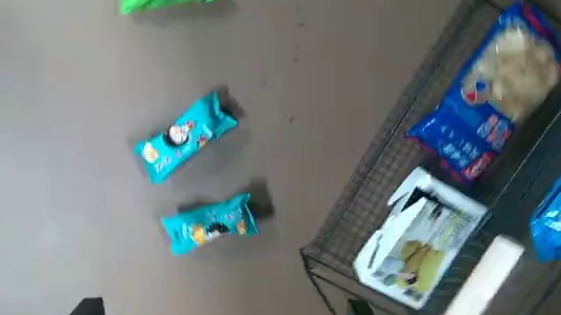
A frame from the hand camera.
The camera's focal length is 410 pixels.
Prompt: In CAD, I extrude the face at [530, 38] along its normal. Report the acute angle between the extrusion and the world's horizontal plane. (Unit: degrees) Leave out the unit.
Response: 86

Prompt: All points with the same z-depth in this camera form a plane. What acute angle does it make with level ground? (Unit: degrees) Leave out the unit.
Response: 12

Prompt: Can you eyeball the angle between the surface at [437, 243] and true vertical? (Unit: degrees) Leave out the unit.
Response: 78

